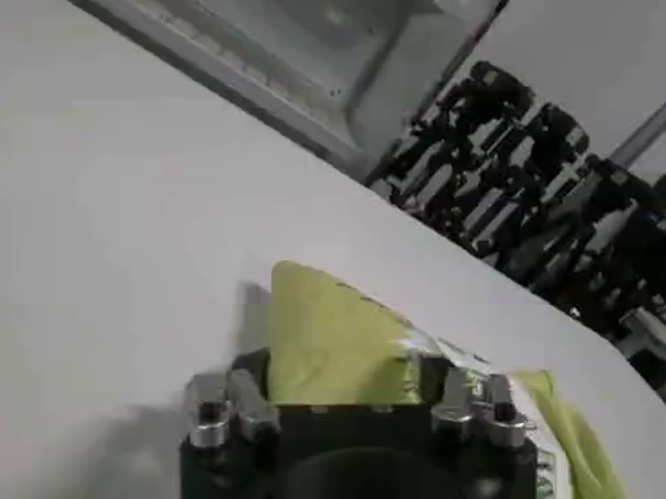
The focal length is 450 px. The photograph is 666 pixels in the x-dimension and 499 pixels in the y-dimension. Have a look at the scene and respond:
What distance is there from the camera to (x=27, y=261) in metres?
0.180

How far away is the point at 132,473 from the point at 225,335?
0.083m

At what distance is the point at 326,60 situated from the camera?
1.255 meters

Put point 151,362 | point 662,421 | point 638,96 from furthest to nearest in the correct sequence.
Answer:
point 638,96, point 662,421, point 151,362

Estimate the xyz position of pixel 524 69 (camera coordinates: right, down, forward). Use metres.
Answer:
(0.655, -0.617, 1.561)

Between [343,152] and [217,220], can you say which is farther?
[343,152]

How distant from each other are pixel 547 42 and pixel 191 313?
169.0 centimetres

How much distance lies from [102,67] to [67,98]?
0.091 m

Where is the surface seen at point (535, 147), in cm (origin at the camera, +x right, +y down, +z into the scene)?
(56.5, -28.7, 127.6)

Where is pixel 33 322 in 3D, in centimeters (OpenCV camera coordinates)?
(-11.2, 2.7, 16.1)

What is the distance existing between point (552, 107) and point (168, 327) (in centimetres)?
122.6

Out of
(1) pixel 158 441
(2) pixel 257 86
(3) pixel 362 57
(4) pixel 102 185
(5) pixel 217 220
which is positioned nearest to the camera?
(1) pixel 158 441

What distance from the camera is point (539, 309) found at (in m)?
0.652

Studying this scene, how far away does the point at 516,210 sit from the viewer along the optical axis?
1.424m

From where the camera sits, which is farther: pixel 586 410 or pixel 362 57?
pixel 362 57

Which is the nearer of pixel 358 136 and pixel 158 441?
pixel 158 441

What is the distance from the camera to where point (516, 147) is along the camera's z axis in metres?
1.198

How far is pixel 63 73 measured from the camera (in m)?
0.321

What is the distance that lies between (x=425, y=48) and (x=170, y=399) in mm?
1001

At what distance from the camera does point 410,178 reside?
1237 mm

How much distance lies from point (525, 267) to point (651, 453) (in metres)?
1.067

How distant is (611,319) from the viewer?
4.658ft

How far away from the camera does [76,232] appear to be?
209 mm
